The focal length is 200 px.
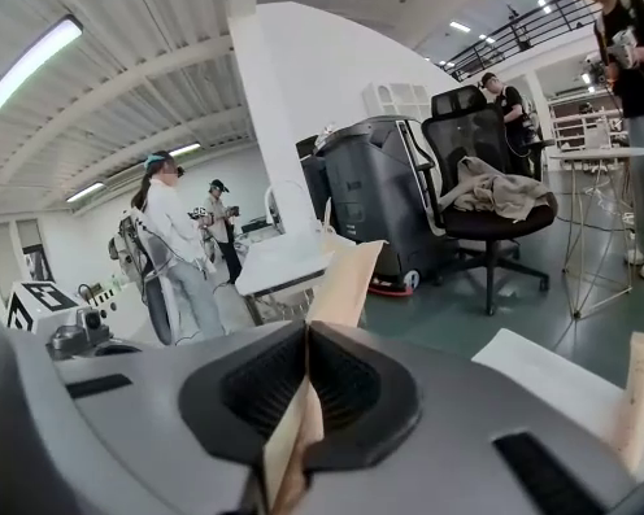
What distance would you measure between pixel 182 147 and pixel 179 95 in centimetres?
134.0

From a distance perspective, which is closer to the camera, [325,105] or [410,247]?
[410,247]

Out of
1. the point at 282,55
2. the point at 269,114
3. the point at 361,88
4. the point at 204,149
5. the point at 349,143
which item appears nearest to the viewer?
the point at 349,143

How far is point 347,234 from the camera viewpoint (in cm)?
136.2

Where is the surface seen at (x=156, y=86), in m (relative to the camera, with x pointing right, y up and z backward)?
(-1.992, 1.981, -1.331)

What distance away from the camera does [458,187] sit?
0.934m

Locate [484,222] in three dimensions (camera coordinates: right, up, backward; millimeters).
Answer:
(734, 132, -738)

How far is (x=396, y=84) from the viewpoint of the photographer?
76.15 inches

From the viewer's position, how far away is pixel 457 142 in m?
0.930

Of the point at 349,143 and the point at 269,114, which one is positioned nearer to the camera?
the point at 349,143

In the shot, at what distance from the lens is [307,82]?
179.4 cm

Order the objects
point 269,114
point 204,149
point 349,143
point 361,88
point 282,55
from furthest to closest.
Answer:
point 204,149 > point 361,88 > point 282,55 > point 269,114 > point 349,143

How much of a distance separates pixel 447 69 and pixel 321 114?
5.695 metres

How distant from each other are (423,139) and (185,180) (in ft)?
15.148

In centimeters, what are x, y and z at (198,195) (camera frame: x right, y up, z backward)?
(-277.1, 132.7, -374.9)

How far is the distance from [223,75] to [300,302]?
2.960m

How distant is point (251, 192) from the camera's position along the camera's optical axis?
404.5 cm

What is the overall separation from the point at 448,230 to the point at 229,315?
2.157 metres

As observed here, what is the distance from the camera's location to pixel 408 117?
0.998m

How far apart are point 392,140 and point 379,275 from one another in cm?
80.8

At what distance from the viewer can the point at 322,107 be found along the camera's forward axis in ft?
6.332

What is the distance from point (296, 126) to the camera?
1.884 meters

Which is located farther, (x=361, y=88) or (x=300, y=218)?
(x=361, y=88)
